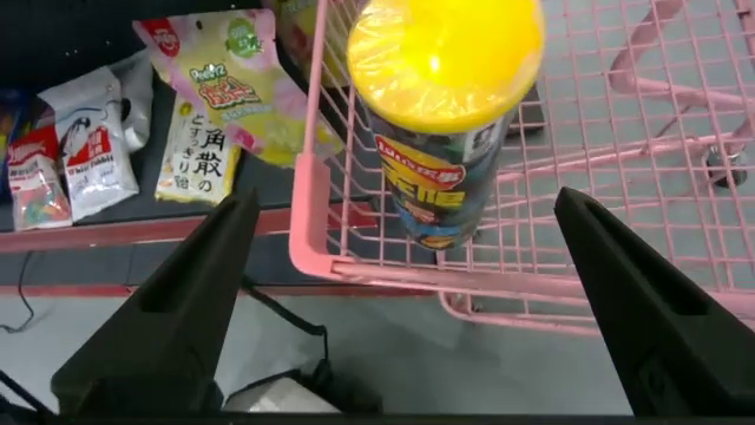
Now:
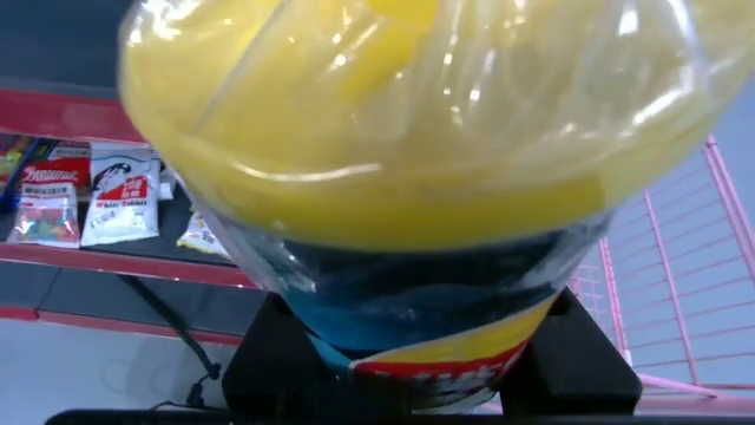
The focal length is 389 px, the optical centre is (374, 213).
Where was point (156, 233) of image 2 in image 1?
[134, 190]
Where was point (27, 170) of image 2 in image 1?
[9, 151]
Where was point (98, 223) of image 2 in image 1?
[77, 193]
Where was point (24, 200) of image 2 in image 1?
[12, 184]
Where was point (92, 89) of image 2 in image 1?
out of view
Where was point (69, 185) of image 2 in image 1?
[38, 158]
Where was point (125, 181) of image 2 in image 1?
[88, 137]
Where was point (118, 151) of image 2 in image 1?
[78, 105]
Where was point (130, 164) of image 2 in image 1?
[88, 116]
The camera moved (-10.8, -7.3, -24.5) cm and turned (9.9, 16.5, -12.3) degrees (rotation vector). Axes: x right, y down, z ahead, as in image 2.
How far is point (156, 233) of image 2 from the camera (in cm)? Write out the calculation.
Same point in image 1: (134, 190)
Lens distortion: small
Without the rotation = (134, 190) rotated by (-9.9, -16.5, 12.3) degrees = (-50, 182)
Parallax in x = -50 - 156 = -206 px
Pixels from centre = -50 - 374 = -424 px
Depth = (focal length * move right - pixels from centre * move ahead) / parallax = (389 * (-10.8) - (-424) * (-24.5)) / (-206) = (-4201.2 - 10388) / (-206) = -14589.2 / (-206) = 70.8 cm
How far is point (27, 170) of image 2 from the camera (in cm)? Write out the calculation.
Same point in image 1: (9, 151)
Lens distortion: small
Without the rotation = (9, 151) rotated by (-9.9, -16.5, 12.3) degrees = (-238, 88)
Parallax in x = -238 - 27 = -265 px
Pixels from centre = -238 - 374 = -612 px
Depth = (focal length * move right - pixels from centre * move ahead) / parallax = (389 * (-10.8) - (-612) * (-24.5)) / (-265) = (-4201.2 - 14994) / (-265) = -19195.2 / (-265) = 72.4 cm
